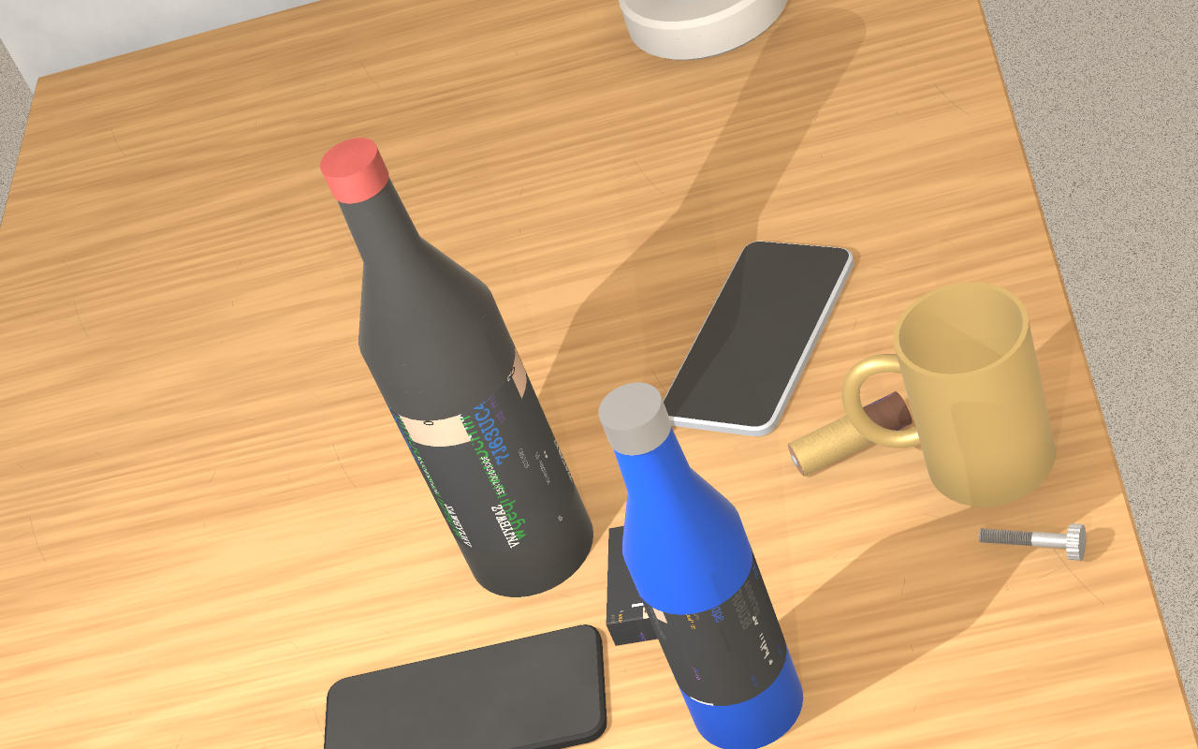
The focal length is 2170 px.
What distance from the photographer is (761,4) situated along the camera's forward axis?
1546 mm

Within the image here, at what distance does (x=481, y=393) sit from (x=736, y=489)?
19.1 cm

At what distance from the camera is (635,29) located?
1573 mm

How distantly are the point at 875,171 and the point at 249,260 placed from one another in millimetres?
452

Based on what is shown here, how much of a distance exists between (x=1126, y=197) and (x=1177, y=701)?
1462 mm

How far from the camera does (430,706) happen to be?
1.195 meters

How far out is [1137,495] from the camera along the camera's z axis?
2147 millimetres

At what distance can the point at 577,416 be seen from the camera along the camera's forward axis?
1337 mm

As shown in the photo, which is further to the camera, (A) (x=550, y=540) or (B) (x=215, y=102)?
(B) (x=215, y=102)

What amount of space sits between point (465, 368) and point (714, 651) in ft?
0.647

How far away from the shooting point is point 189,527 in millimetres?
1367

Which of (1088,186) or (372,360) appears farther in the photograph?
(1088,186)

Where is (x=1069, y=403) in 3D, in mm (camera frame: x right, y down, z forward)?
(267, 16, 1230)

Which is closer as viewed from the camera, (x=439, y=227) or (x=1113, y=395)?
(x=439, y=227)

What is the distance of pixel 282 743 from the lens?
3.996 feet

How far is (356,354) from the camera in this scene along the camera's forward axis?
56.69 inches

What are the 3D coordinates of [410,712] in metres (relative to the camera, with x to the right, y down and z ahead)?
(-0.104, 0.186, 1.197)

